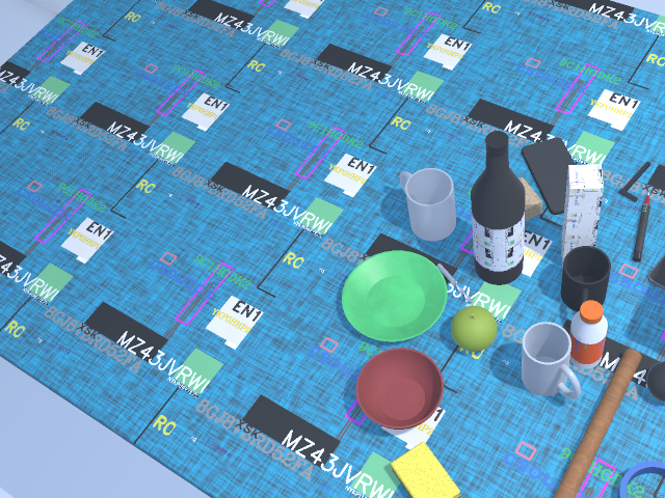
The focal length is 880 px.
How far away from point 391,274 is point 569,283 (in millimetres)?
283

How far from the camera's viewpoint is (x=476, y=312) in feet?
4.182

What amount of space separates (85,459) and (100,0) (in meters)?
1.030

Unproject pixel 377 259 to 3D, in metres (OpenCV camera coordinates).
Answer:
(0.072, 0.017, 1.405)

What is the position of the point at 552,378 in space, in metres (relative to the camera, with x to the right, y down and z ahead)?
(0.301, 0.177, 1.202)

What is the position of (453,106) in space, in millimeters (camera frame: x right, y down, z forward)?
(219, -258, 1587)

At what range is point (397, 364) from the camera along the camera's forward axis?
129.5 cm

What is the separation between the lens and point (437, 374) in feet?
4.114

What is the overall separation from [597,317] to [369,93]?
2.198 feet

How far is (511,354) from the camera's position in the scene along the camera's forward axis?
4.252ft

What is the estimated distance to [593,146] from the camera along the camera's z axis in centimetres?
148.5

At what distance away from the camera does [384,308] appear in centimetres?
137.0

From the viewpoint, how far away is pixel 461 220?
1.444m

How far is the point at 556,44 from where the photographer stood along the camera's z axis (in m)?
1.632

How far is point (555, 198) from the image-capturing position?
1428 millimetres
